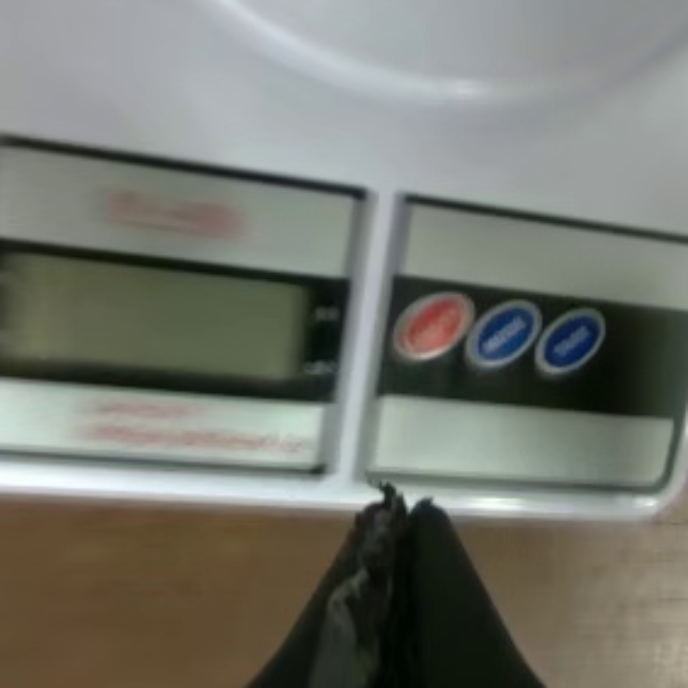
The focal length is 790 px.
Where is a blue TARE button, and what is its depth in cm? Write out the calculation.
Pixel: (572, 339)
Opposite edges: (541, 371), (598, 314)
Size in pixels = √((598 − 541)² + (371 − 314)²) = 81 px
Actual size ≈ 1.6 cm
Distance = focal length × actual size ÷ size in pixels = 790 × 1.6 ÷ 81 = 15.6 cm
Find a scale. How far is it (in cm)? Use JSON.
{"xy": [334, 122], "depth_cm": 14.3}
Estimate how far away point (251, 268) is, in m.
0.143
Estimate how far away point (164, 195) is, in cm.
13.8
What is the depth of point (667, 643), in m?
0.187
